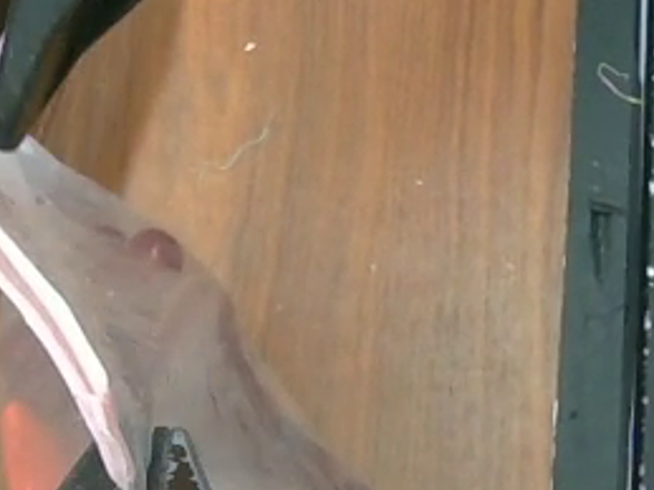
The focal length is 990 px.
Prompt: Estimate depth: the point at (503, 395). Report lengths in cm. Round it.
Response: approximately 46 centimeters

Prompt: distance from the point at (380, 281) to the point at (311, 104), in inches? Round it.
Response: approximately 4 inches

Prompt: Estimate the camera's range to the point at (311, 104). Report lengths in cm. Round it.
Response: approximately 50 centimeters

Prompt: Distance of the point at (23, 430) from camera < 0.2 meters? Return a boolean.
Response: false

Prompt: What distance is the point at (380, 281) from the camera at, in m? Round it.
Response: approximately 0.47 meters

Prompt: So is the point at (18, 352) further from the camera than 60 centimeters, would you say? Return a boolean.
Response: false

